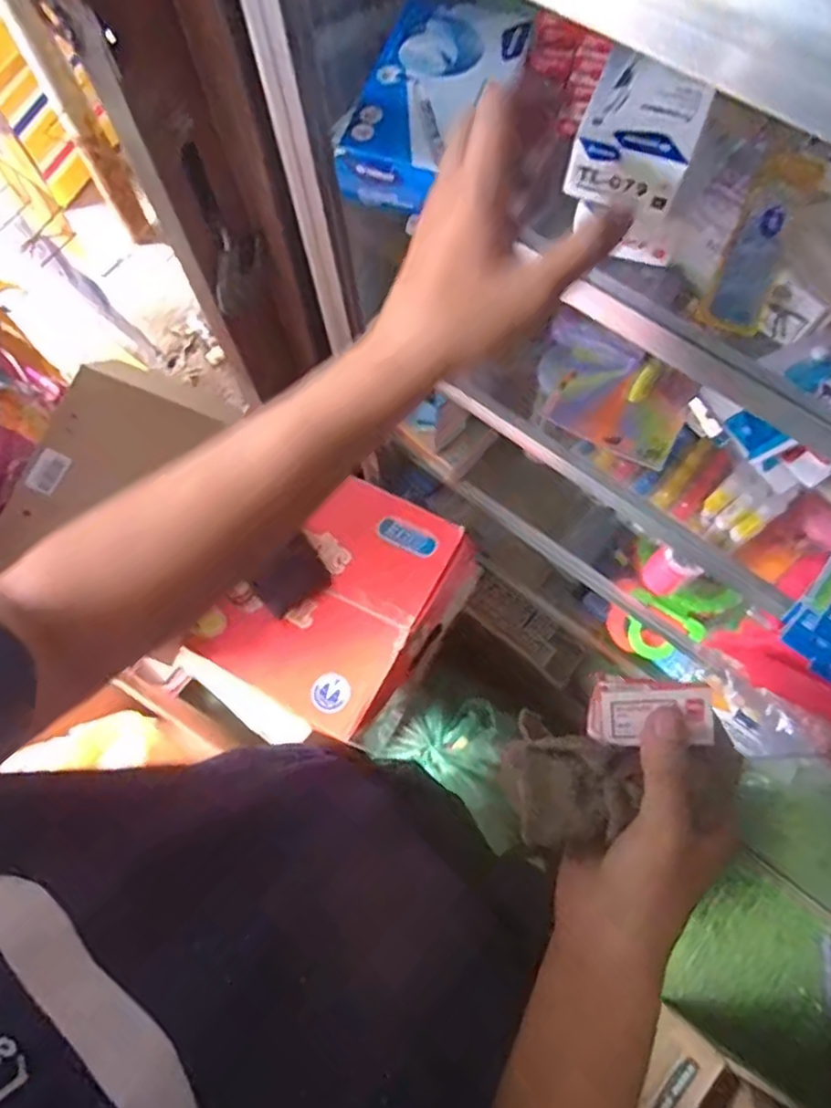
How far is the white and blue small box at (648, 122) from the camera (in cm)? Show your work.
Endpoints: (658, 62), (600, 204)
Real size ≈ 8.6 cm
Size in pixels = √((658 − 600)² + (204 − 62)²) = 153 px
Focal length ≈ 660 px
Distance from the camera = focal length × real size / size in pixels = 660 × 8.6 / 153 = 37.1 cm
